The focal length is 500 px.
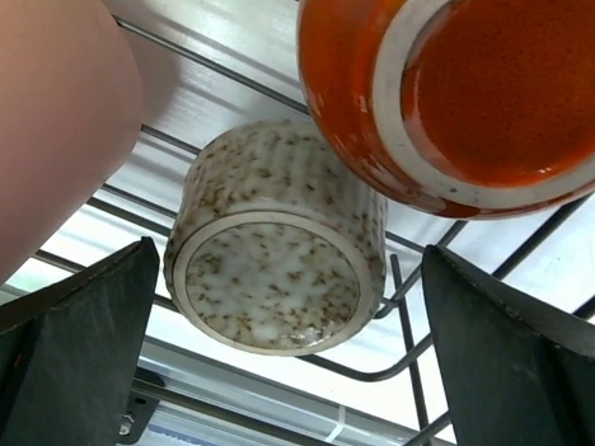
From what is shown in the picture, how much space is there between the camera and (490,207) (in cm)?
10.3

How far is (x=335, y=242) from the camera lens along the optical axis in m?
0.131

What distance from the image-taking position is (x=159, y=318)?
0.262 m

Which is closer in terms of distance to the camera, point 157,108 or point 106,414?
point 106,414

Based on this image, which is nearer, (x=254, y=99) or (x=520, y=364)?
(x=520, y=364)

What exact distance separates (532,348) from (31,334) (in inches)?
3.23

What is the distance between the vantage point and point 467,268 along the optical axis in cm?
12.0

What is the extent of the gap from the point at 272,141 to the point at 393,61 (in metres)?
0.065

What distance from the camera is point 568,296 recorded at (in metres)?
0.227

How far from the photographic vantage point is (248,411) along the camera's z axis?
0.305 meters

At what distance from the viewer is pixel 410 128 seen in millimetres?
93

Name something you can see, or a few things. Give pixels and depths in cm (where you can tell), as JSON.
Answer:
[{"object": "pink cup", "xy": [6, 102]}, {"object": "red bowl", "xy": [514, 52], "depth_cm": 8.2}, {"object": "speckled beige cup", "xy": [275, 268], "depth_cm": 13.8}]

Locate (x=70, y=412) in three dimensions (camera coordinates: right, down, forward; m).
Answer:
(-0.044, 0.037, 0.100)

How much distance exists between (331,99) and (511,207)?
44mm

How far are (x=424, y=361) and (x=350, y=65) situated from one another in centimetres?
21.2

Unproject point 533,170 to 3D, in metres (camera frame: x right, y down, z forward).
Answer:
(0.046, -0.010, 0.094)

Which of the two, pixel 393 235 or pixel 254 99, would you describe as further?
pixel 393 235

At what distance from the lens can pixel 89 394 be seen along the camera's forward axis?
0.354 ft
